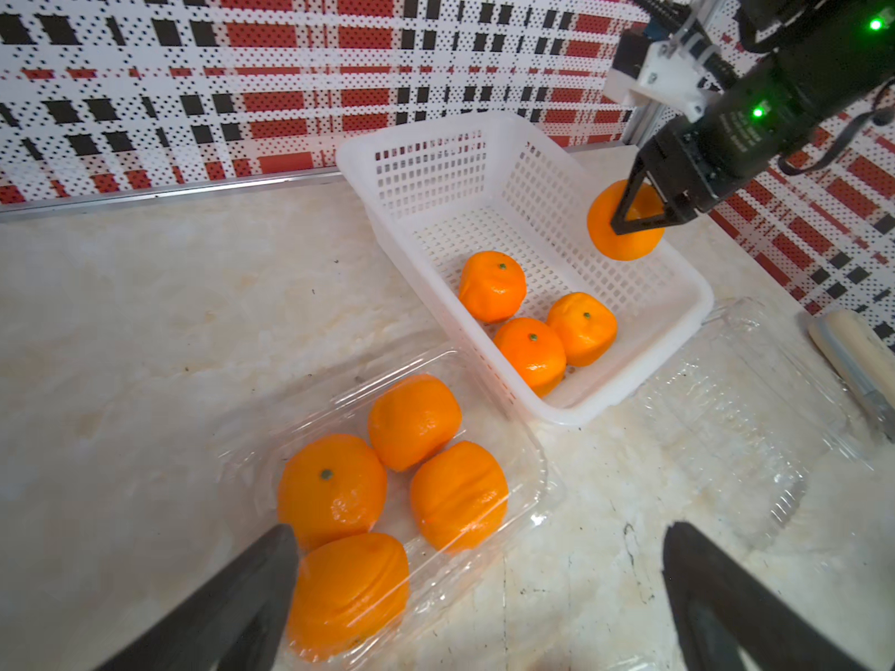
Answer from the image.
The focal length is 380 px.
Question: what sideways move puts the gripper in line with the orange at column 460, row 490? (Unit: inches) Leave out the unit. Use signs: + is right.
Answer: -0.5

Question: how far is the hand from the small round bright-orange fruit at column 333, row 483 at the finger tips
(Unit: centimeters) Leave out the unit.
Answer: 19.2

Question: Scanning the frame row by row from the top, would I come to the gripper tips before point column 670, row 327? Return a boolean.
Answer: False

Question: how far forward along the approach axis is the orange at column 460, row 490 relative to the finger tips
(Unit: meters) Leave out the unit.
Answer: 0.133

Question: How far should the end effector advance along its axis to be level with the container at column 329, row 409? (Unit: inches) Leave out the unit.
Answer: 8.3

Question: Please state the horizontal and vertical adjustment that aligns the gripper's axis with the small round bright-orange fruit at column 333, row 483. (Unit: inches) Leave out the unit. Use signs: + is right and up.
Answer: [-3.8, -4.4]

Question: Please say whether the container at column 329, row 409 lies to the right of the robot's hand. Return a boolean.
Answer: False

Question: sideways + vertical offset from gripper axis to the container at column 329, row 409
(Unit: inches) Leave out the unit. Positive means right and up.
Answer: [-5.3, -4.8]

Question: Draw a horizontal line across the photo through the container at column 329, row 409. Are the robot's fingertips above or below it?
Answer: Below

